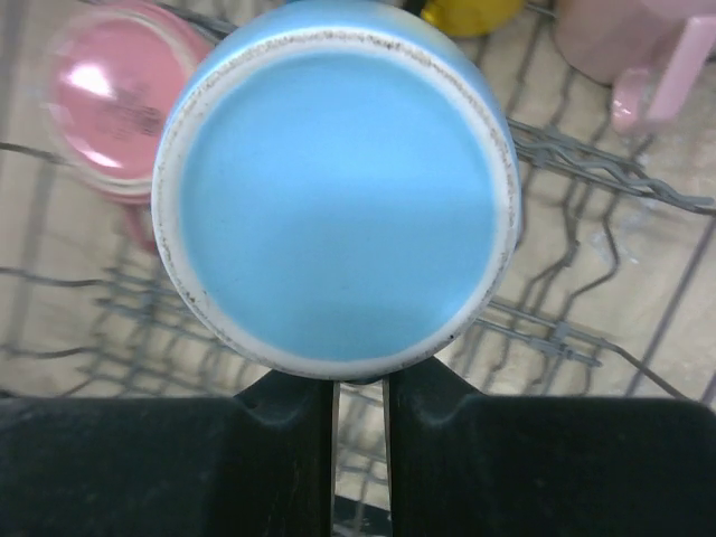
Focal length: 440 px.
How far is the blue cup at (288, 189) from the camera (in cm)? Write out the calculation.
Physical span: about 6.3 cm
Endpoints: (153, 189), (518, 189)
Span in pixels = 518 - 153 = 365 px
Distance = focal length * physical span / span in pixels = 440 * 6.3 / 365 = 7.6 cm
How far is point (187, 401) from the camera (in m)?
0.035
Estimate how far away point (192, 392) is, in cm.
34.7
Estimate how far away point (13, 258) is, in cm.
34.5
